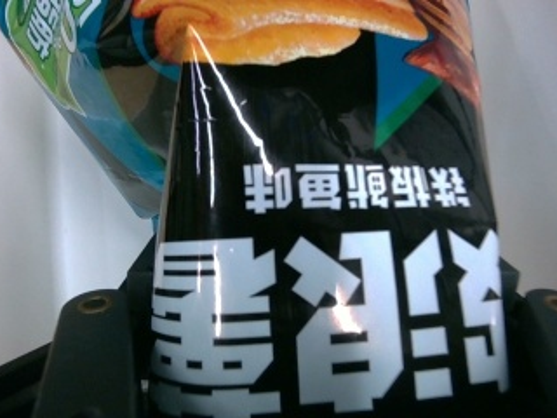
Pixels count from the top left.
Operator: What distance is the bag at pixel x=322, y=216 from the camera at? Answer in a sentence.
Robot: I'd say 6.1 centimetres.
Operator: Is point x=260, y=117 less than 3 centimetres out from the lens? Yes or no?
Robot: No.
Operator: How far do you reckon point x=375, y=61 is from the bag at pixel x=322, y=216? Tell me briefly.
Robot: 2.9 centimetres or so.
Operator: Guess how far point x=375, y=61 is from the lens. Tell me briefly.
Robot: Maybe 6.6 centimetres.
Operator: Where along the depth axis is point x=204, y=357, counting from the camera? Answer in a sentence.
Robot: That's 6.0 centimetres.
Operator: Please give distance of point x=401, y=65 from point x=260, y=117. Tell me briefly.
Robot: About 2.7 centimetres.
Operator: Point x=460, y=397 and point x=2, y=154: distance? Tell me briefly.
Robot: Around 17.0 centimetres.
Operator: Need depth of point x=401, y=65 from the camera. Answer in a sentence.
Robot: Point x=401, y=65 sits about 6.6 centimetres away.
